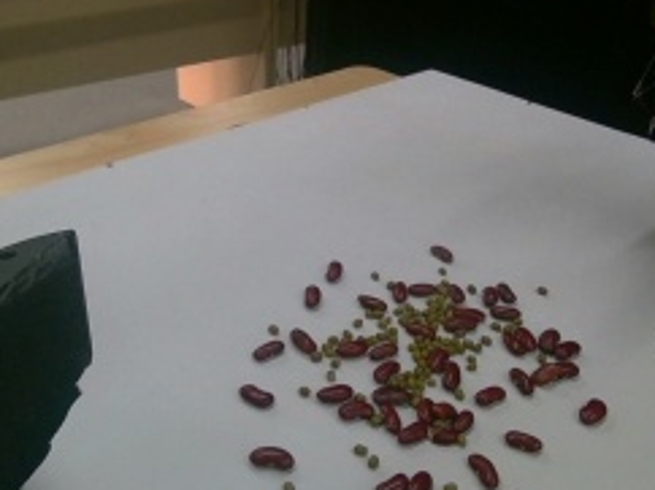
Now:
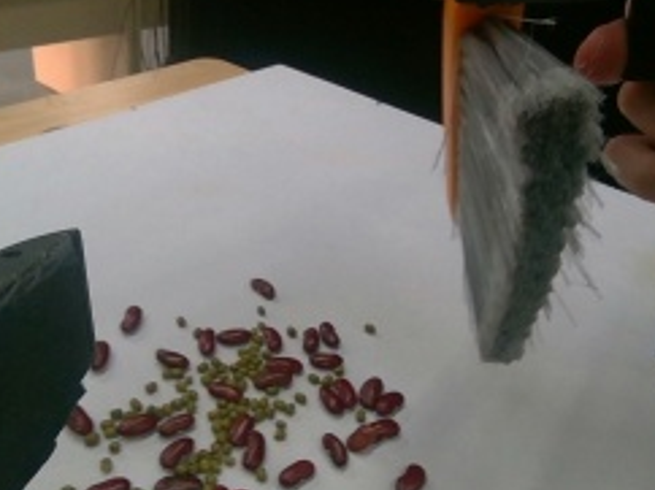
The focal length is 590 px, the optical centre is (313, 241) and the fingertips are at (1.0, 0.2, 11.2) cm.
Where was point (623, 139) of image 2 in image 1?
out of view
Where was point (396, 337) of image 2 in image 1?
[568, 298]
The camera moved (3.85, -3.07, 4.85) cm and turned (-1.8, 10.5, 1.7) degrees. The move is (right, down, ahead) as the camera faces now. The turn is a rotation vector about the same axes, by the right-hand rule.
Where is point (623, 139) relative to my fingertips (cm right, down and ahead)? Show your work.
In image 1: out of view, so can't triangulate
Estimated depth ~ 22.0 cm
Right of the camera = (x - centre x) * depth / focal length = (623 - 313) * 22.0 / 590 = 11.6 cm
Down from the camera = (y - centre y) * depth / focal length = (139 - 241) * 22.0 / 590 = -3.8 cm
From the fingertips = (right, down, depth) - fingertips = (11.6, -3.8, 22.0) - (1.0, 0.2, 11.2) = (10.6, -4.0, 10.8) cm
Between the fingers? no
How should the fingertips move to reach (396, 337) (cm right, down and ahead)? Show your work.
In image 1: (568, 298)
Lens distortion: small
Without the rotation = (568, 298) rotated by (1.8, -10.5, -1.7) degrees = (449, 271)
Parallax in y = 271 - 337 = -66 px
Pixels from centre = 271 - 241 = 30 px
Depth = (focal length * move down - pixels from centre * move ahead) / parallax = (590 * (-3.07) - 30 * 4.85) / (-66) = (-1811.3 - 145.5) / (-66) = -1956.8 / (-66) = 29.6 cm
Right of the camera = (x - centre x) * depth / focal length = (396 - 313) * 29.6 / 590 = 4.2 cm
Down from the camera = (y - centre y) * depth / focal length = (337 - 241) * 29.6 / 590 = 4.8 cm
From the fingertips = (right, down, depth) - fingertips = (4.2, 4.8, 29.6) - (1.0, 0.2, 11.2) = (3.2, 4.6, 18.4) cm
Between the fingers? no
